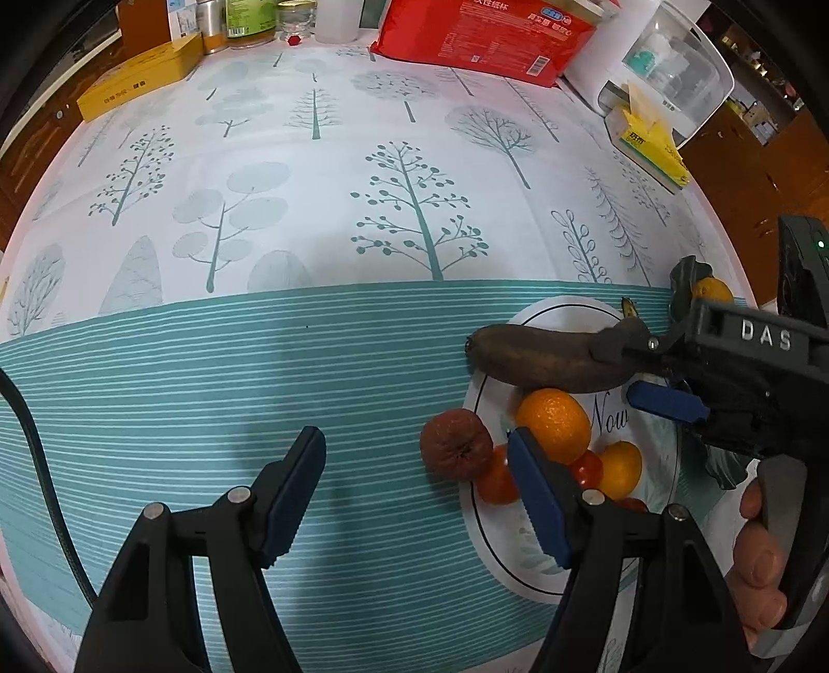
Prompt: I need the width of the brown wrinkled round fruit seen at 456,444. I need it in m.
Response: 0.030

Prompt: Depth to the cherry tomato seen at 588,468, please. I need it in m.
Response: 0.138

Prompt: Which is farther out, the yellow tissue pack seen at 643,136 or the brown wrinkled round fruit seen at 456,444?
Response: yellow tissue pack

